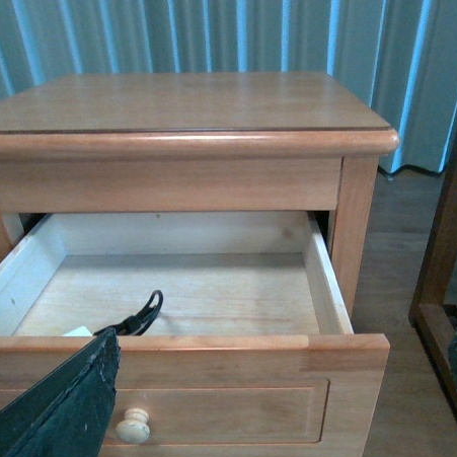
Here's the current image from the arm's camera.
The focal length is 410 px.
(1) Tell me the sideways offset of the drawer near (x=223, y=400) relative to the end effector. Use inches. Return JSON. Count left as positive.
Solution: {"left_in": 0.9}
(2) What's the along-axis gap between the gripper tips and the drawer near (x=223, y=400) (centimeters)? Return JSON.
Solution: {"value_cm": 12.8}
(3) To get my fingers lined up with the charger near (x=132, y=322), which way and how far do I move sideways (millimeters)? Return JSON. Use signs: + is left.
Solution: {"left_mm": 125}
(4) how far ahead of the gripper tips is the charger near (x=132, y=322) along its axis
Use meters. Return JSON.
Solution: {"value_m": 0.252}
